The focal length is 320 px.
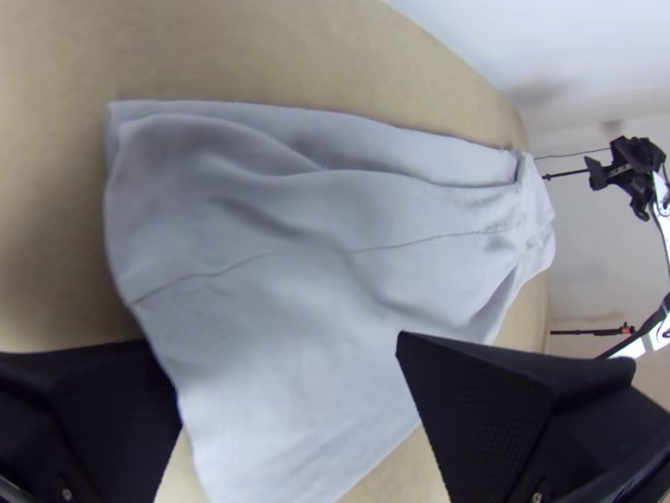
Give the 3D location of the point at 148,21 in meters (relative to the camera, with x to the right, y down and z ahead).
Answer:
(-0.071, -0.093, 0.088)

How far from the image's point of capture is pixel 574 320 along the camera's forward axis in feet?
5.724

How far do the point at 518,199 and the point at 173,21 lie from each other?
386mm

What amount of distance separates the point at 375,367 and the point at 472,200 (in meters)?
0.175

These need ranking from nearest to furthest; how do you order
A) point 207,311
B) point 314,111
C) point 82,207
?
point 82,207 → point 207,311 → point 314,111

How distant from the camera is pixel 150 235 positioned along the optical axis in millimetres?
90

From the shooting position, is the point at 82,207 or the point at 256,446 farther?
the point at 256,446

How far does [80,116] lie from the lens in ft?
0.241

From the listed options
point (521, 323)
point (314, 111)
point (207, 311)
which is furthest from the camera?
point (521, 323)

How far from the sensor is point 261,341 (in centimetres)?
11.7

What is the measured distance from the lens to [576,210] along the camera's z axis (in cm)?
137.7

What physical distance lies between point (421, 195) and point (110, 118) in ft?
0.563

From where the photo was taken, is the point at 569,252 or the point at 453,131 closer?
the point at 453,131

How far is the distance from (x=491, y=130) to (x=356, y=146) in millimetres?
353

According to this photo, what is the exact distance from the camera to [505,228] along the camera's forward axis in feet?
1.009

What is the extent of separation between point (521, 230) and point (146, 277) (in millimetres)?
390

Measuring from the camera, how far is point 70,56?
6.7 centimetres

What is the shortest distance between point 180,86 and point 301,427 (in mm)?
154

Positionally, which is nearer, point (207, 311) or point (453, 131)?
point (207, 311)

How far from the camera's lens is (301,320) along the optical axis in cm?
12.9

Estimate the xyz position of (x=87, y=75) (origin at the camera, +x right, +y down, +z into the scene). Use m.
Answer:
(-0.083, -0.062, 0.073)

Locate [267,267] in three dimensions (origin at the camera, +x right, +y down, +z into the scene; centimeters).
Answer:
(-2.5, 0.6, 11.9)

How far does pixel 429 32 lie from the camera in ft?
0.956
